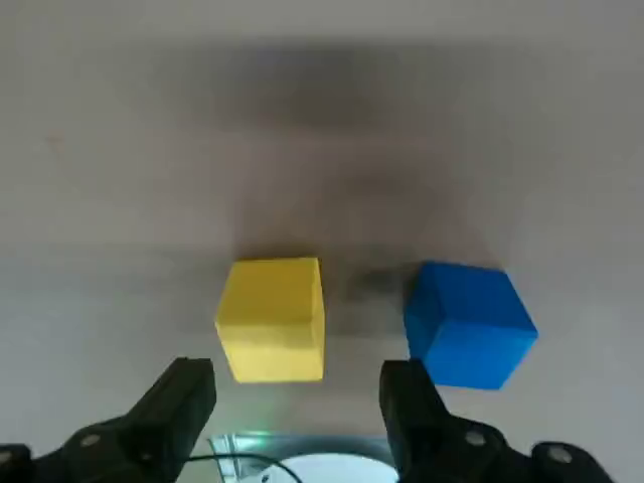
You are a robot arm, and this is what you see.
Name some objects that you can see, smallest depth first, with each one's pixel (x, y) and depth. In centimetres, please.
- yellow cube: [270, 319], 18.2 cm
- blue cube: [468, 326], 18.3 cm

